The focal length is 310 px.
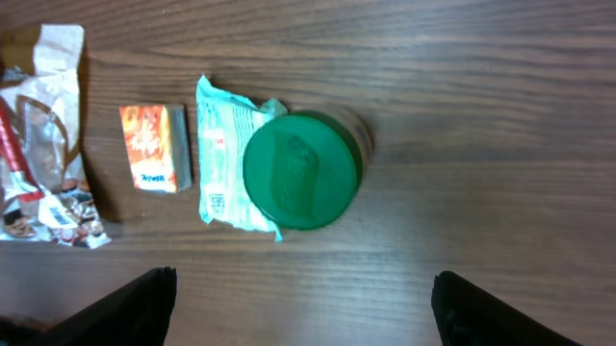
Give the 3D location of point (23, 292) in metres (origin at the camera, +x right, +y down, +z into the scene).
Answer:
(-0.387, 0.167, 0.426)

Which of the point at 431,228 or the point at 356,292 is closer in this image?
the point at 431,228

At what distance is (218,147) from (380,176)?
129 mm

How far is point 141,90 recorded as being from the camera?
0.284 metres

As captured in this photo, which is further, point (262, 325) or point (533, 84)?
point (262, 325)

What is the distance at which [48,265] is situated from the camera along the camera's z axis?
1.292 ft

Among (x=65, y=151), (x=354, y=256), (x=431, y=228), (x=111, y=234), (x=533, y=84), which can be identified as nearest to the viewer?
(x=533, y=84)

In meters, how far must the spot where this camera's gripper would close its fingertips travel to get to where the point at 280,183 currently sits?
0.085

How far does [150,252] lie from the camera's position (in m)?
0.333

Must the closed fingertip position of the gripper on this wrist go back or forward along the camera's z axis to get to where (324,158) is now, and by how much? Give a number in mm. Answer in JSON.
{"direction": "forward", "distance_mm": 68}

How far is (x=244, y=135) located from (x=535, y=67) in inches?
7.77

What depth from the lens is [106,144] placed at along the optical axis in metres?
0.312

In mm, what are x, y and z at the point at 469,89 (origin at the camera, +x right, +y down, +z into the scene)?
(109, -55, 207)

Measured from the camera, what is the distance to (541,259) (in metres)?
0.220

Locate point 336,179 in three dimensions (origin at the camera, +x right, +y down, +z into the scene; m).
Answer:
(0.016, 0.004, 0.164)

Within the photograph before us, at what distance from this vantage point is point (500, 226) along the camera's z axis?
22.3 cm

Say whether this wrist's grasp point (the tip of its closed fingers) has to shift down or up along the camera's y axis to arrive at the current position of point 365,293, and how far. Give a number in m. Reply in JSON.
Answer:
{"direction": "down", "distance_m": 0.070}

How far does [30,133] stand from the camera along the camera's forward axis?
0.975 ft

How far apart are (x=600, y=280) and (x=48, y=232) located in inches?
19.56

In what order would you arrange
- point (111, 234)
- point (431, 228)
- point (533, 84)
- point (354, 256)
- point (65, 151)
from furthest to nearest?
point (111, 234) > point (65, 151) > point (354, 256) > point (431, 228) > point (533, 84)

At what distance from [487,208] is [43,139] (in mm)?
395

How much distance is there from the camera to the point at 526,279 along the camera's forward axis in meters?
0.226

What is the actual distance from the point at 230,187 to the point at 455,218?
0.176 meters

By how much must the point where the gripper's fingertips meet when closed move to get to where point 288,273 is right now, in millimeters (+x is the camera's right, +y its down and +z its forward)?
(-16, 59, 192)

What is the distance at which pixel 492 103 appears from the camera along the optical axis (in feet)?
0.672

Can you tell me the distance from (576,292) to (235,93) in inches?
11.54

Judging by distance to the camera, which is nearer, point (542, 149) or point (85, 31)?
point (542, 149)
